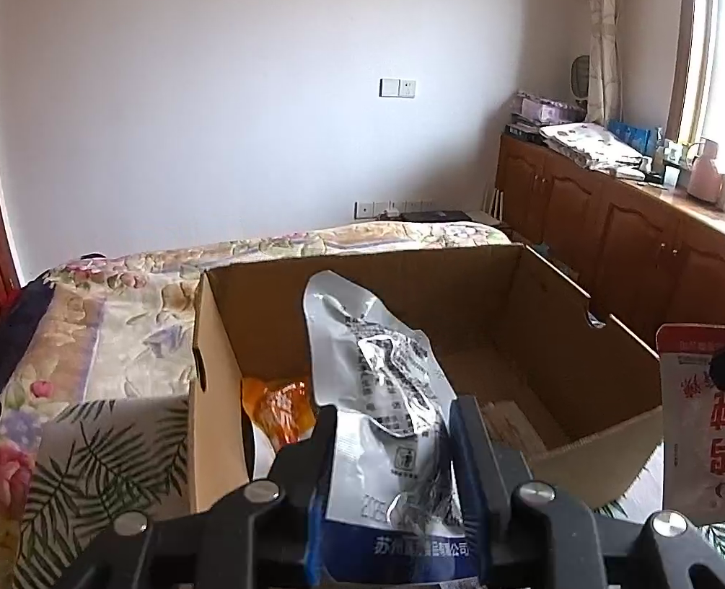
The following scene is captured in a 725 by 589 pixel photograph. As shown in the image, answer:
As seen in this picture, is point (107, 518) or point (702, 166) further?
point (702, 166)

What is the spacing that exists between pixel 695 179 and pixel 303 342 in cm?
165.6

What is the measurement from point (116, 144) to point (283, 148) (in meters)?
0.776

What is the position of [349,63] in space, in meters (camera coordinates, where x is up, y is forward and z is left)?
(1.022, 1.784, 0.076)

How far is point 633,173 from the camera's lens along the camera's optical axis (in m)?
1.453

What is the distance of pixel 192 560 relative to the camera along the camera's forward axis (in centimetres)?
6.5

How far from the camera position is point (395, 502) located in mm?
95

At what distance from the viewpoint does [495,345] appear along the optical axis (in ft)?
1.545

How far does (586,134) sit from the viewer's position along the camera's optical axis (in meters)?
1.658

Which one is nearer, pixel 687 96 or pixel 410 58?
pixel 687 96

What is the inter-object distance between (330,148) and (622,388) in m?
1.865

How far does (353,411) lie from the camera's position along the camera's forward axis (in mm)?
103

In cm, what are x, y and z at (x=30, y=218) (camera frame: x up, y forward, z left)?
(36.0, 167.9, 161.6)

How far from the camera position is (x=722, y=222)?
3.571 ft

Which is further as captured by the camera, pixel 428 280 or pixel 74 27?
pixel 74 27

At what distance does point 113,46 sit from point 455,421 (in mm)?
2037

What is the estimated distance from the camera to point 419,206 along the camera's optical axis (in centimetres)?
224.6
